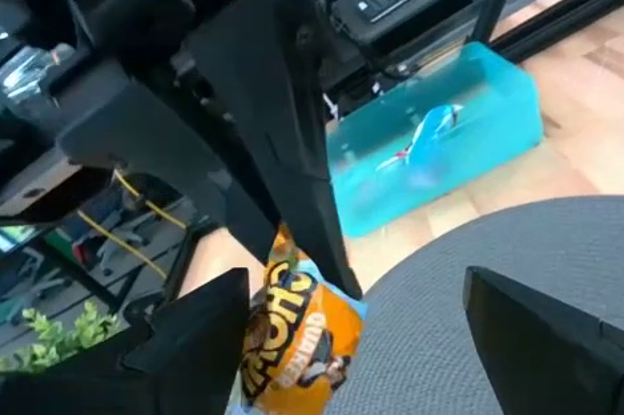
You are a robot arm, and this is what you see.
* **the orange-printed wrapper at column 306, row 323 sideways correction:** Left by 1.3 cm
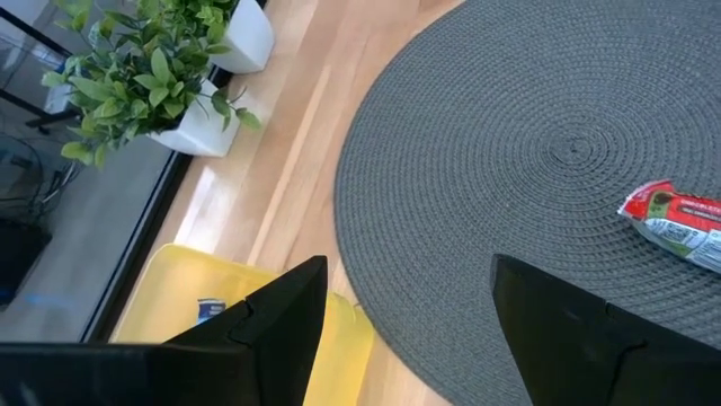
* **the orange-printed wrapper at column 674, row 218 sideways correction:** Right by 15.1 cm
